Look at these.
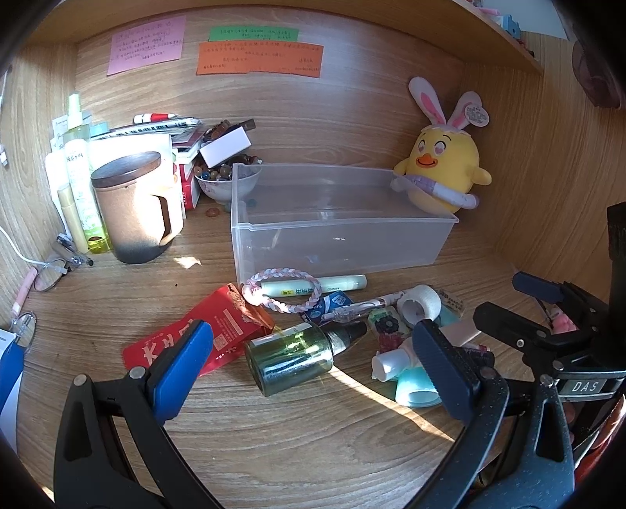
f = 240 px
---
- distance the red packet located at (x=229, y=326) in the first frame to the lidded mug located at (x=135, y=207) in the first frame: 6.2 inches
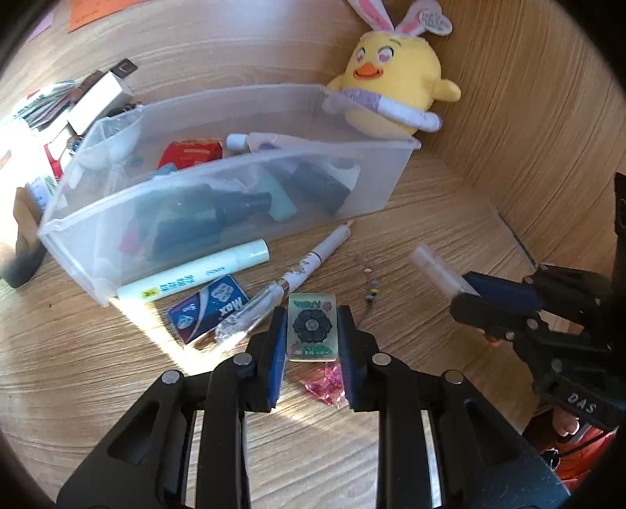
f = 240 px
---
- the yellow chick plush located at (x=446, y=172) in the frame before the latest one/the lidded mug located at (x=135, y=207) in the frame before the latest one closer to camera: the lidded mug
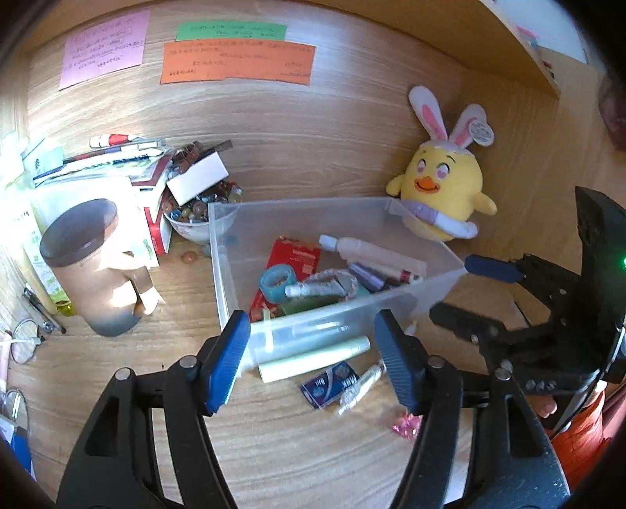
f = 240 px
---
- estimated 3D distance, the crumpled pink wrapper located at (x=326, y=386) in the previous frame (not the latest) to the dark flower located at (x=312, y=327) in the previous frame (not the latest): 1.4 inches
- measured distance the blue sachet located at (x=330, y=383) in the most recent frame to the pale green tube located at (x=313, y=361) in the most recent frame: 1.0 inches
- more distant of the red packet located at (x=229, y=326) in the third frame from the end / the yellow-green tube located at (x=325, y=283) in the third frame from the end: the yellow-green tube
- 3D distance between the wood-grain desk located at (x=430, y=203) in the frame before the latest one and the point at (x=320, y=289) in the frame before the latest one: 6.7 inches
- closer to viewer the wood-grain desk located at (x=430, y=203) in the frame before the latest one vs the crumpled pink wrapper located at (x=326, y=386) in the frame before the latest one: the crumpled pink wrapper
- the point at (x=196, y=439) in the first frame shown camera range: 4.5 inches
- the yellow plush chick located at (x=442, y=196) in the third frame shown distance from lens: 12.9 inches
